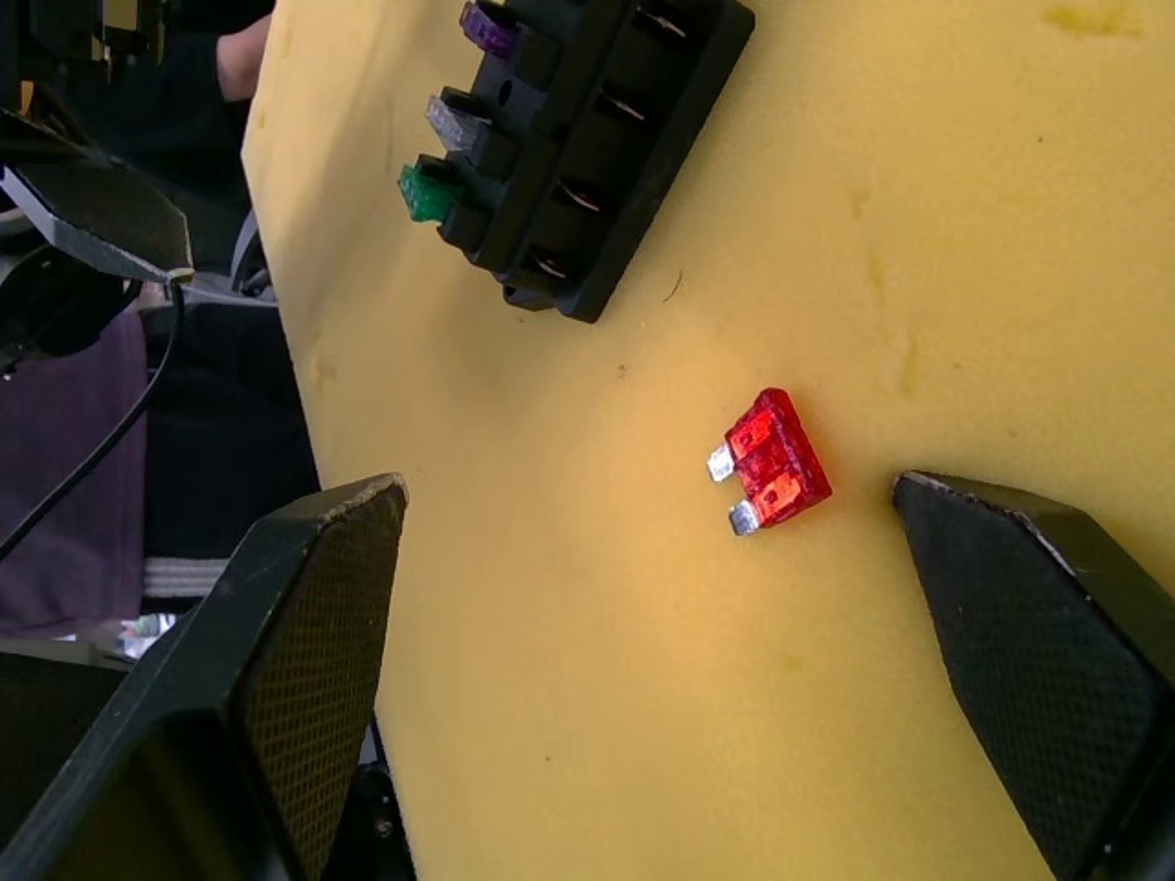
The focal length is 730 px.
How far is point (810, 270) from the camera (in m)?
0.11
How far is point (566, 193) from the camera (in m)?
0.14
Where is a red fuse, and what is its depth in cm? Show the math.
Pixel: (773, 459)
Edge pixels: (740, 417), (787, 518)
Size in pixels = √((787 - 740)² + (518 - 417)²) = 111 px
Physical size ≈ 1.7 cm
Depth = focal length × physical size / size in pixels = 730 × 1.7 / 111 = 11.2 cm
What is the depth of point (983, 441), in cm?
8.9
